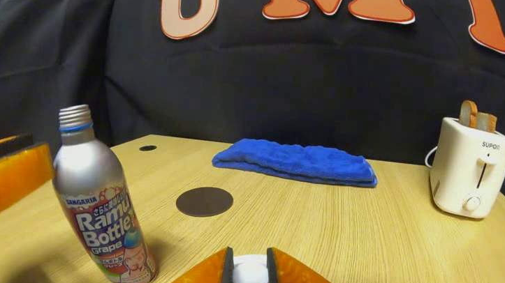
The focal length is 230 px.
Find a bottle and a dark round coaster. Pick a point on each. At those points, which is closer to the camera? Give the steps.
Bottle: at (88, 180), depth ≈ 12.9 cm
Dark round coaster: at (203, 201), depth ≈ 34.6 cm
Depths: 12.9 < 34.6
Closer: bottle
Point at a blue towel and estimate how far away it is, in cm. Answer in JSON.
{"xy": [333, 170], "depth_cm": 38.9}
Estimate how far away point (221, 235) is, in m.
0.27
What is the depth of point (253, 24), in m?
0.43
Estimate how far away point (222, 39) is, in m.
0.49
